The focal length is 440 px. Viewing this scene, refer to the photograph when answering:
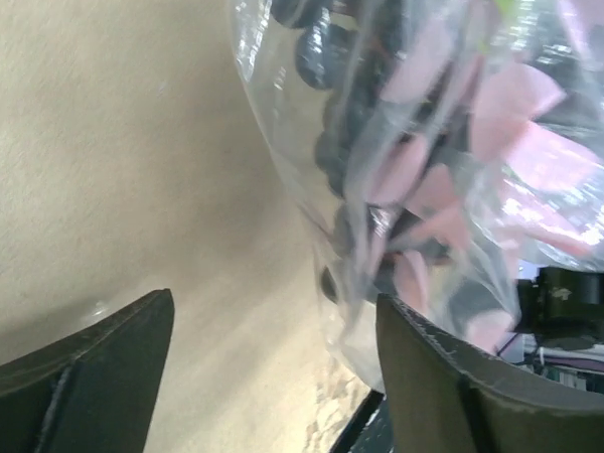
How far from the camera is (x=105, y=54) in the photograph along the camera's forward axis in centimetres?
16.4

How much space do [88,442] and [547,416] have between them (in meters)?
0.083

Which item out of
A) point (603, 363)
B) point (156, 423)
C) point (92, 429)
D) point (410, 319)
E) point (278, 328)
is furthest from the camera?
point (603, 363)

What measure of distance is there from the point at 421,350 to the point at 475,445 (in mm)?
29

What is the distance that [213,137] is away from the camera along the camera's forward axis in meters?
0.208

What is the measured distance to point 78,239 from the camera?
0.154 meters

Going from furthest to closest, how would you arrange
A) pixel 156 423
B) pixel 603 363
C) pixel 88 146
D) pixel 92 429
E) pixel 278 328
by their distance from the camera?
pixel 603 363 > pixel 278 328 > pixel 156 423 > pixel 88 146 > pixel 92 429

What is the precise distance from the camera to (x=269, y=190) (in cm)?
24.0

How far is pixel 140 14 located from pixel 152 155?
0.189 ft

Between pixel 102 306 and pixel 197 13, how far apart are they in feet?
0.452

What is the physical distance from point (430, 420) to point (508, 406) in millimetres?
35

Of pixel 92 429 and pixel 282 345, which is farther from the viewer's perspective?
pixel 282 345

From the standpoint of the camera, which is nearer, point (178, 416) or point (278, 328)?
point (178, 416)

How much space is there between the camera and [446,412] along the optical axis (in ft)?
0.268

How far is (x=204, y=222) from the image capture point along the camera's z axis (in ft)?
0.663

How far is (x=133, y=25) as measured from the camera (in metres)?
0.174

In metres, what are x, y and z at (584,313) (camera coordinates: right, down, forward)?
(0.276, 0.085, 0.426)

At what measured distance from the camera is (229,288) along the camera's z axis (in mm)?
214

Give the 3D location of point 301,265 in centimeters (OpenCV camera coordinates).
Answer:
(-0.1, 2.3, 26.3)

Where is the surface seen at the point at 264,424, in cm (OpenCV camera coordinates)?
(-2.1, 10.7, 23.3)

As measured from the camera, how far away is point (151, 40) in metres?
0.180

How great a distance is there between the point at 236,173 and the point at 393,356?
0.130m

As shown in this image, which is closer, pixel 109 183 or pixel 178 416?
pixel 109 183
